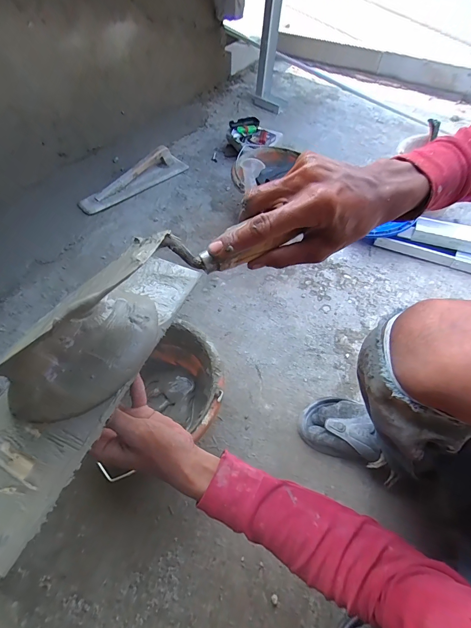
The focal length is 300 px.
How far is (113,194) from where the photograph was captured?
1.014 m

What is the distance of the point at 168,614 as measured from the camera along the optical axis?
468 millimetres

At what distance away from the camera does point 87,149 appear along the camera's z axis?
44.10 inches

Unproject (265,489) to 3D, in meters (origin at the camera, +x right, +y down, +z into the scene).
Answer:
(0.032, 0.187, 0.324)

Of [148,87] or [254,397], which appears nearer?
[254,397]

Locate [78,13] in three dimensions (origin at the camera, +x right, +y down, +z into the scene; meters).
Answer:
(-0.475, -0.911, 0.922)

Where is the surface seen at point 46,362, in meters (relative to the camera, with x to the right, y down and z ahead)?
(-0.163, 0.042, 0.261)

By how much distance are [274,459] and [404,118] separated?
1.520 meters

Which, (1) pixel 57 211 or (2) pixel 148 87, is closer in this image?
(1) pixel 57 211

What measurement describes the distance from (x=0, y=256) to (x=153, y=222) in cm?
44.7

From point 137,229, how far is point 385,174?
0.833m

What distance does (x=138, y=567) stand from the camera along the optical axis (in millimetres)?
504

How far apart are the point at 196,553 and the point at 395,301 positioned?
70.8cm

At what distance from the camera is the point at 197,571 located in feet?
1.635

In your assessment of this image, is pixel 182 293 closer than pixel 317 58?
Yes

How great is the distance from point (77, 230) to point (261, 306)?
2.058 feet

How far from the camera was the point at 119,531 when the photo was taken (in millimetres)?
528

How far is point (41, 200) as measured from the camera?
1003 millimetres

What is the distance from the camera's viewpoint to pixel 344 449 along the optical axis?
0.569m

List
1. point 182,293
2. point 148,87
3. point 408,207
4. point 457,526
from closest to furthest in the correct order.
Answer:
point 408,207, point 182,293, point 457,526, point 148,87

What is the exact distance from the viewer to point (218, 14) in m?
1.296

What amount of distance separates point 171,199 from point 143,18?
0.698m

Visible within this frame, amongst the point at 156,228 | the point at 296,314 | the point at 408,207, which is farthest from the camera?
the point at 156,228
